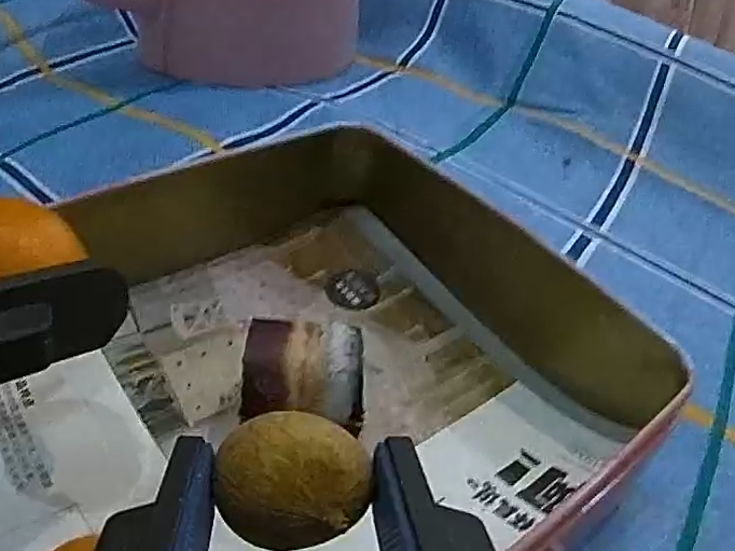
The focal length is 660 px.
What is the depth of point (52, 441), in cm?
17.4
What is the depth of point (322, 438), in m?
0.11
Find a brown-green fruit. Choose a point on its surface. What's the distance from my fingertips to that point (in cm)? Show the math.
Where the fingertips would meet: at (292, 467), depth ~ 12.9 cm
Brown-green fruit: at (289, 474), depth ~ 10.9 cm
Ahead = object depth - fingertip depth = 10.9 - 12.9 = -2.0 cm
Right of the fingertips ~ -0.1 cm
Down from the fingertips ~ -0.4 cm
Distance = sqrt(ahead**2 + right**2 + down**2) = sqrt((-2.0)**2 + (-0.1)**2 + (-0.4)**2) = 2.0 cm
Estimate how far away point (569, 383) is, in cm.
18.8
